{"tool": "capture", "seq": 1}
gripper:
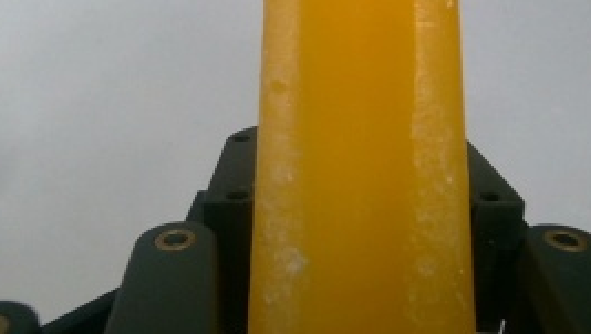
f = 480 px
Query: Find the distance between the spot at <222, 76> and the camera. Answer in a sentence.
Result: Its depth is about 0.233 meters.
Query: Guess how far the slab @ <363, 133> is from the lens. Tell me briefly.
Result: Depth: 0.075 meters.
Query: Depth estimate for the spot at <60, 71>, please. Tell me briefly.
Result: Close to 0.226 meters.
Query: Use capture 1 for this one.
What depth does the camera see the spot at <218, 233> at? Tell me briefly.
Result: About 0.084 meters.
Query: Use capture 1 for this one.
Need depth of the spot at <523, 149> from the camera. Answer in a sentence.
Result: I'd say 0.235 meters.
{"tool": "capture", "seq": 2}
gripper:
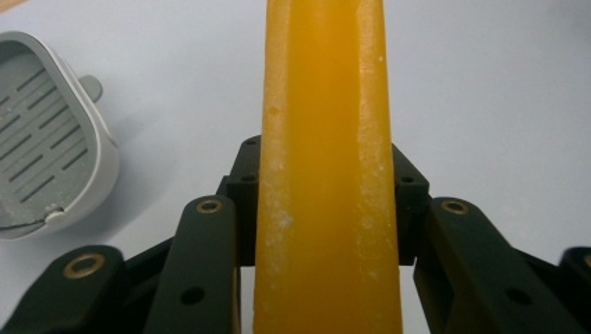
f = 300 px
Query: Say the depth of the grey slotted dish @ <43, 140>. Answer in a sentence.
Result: The camera is 0.184 meters from the grey slotted dish @ <43, 140>.
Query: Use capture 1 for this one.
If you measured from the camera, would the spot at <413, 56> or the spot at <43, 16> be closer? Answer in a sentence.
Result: I'd say the spot at <413, 56>.
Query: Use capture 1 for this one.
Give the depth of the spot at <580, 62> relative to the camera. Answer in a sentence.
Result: It's roughly 0.256 meters from the lens.
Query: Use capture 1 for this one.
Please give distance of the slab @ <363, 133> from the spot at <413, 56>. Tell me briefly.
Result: Roughly 0.015 meters.
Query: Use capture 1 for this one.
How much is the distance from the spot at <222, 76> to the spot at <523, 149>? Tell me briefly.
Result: About 0.152 meters, straight-line.
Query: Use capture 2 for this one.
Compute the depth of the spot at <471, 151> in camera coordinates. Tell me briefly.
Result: Close to 0.249 meters.
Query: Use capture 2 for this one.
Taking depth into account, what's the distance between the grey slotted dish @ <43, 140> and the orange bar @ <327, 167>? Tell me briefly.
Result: approx 0.196 meters
